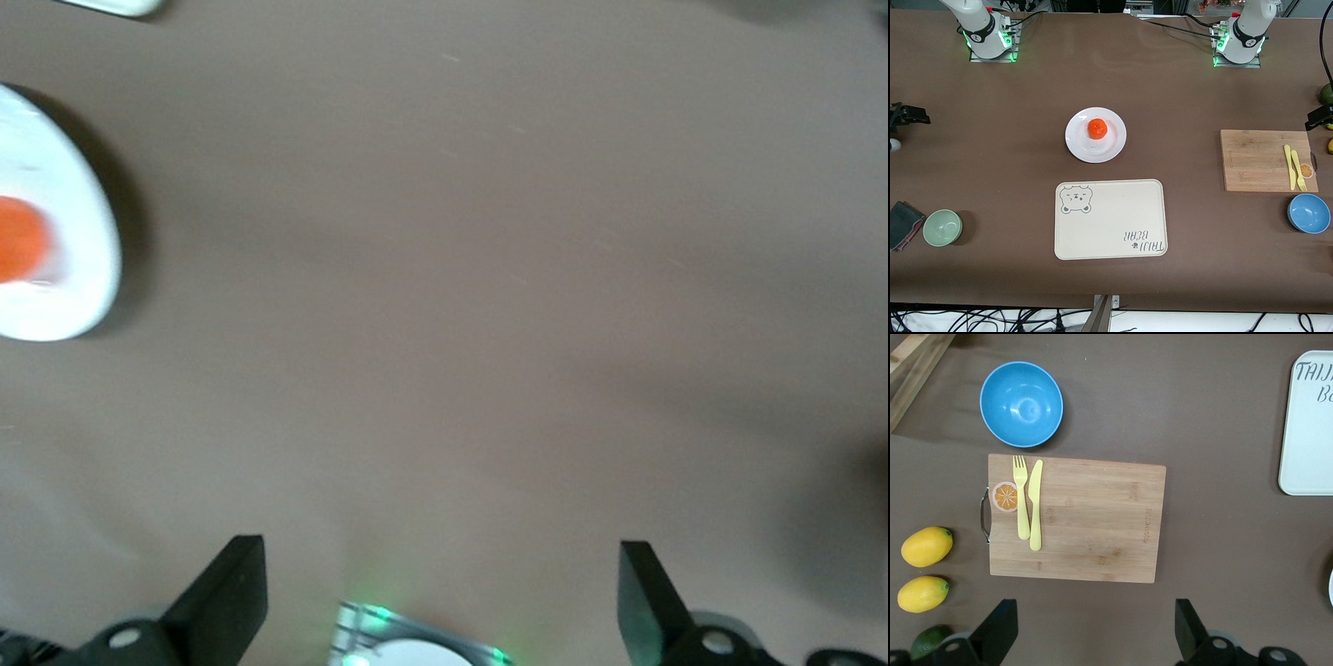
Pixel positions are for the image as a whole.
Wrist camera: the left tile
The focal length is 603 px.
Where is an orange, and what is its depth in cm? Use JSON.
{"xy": [16, 240], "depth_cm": 48.5}
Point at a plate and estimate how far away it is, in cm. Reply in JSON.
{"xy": [54, 294], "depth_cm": 53.4}
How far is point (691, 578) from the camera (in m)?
0.554
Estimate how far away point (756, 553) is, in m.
0.530
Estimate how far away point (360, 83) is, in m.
0.425
